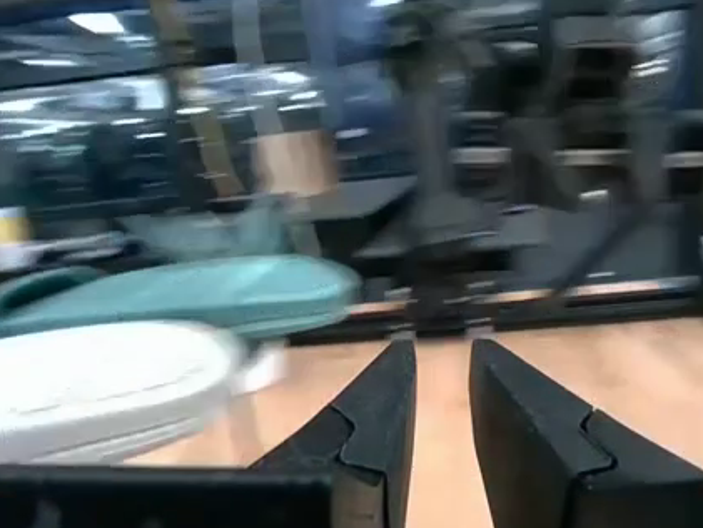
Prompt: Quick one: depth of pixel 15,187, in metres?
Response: 2.742 metres.

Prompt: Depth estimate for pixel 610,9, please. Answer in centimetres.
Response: 37.4 centimetres.

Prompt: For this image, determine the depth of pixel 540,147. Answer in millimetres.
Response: 355 millimetres.

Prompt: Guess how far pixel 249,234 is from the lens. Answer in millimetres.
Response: 651 millimetres.

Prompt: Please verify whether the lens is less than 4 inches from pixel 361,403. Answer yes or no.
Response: Yes.

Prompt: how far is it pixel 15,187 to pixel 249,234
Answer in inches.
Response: 102.1 inches.

